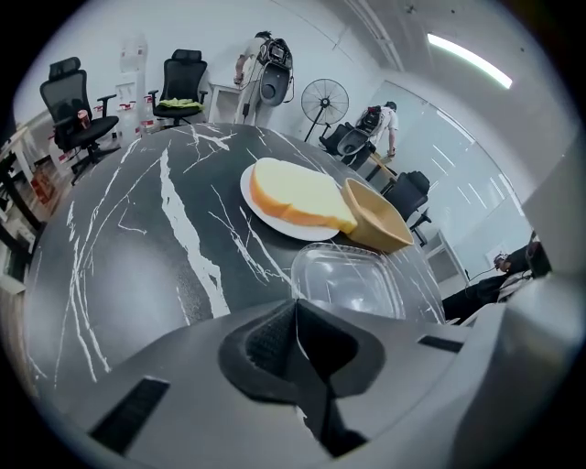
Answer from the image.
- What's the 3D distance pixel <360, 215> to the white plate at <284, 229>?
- Approximately 0.101 m
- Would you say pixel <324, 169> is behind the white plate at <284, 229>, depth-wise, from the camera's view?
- Yes
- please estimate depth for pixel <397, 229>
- Approximately 0.244 m
